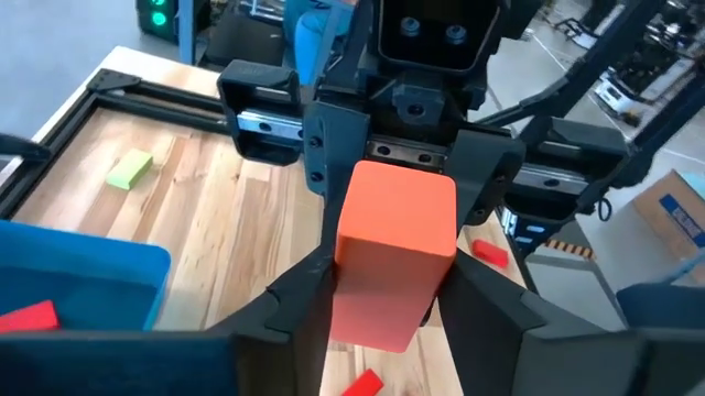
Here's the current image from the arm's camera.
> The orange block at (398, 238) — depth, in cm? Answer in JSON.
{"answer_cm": 8.8}
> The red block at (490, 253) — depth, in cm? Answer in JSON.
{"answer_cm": 61.6}
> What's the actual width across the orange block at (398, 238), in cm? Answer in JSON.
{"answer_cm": 2.9}
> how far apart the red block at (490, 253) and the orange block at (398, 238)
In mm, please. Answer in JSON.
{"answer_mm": 579}
